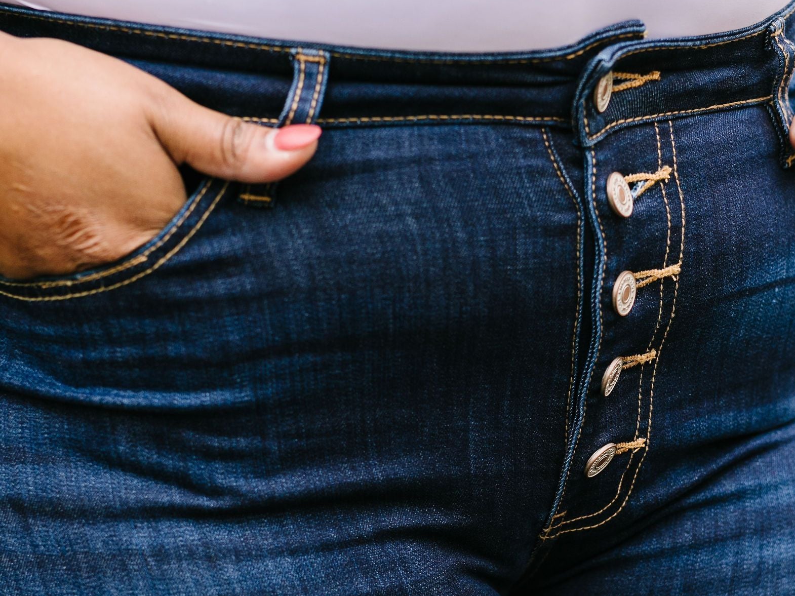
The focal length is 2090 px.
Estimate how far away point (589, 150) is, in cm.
88.0
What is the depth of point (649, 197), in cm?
89.8
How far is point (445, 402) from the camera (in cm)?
88.3
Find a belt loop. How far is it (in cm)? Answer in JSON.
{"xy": [294, 110], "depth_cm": 84.3}
